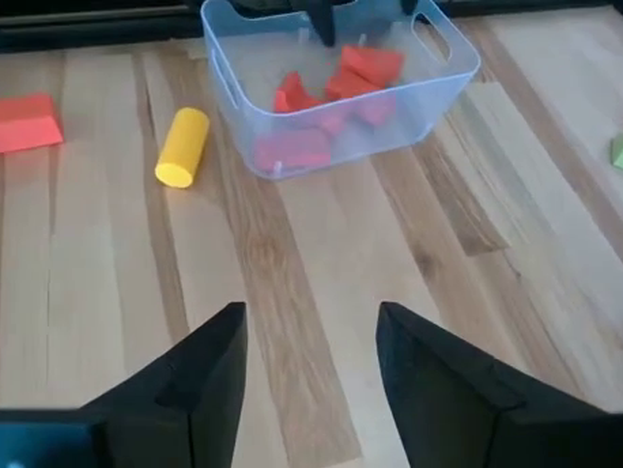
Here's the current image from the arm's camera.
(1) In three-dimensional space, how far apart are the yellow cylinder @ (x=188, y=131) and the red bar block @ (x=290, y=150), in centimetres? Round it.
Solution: 8 cm
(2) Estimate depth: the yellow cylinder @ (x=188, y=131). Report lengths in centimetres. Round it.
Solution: 35 cm
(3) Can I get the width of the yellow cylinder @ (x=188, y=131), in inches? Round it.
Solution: 1 in
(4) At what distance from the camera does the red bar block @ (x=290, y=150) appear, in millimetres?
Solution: 334 mm
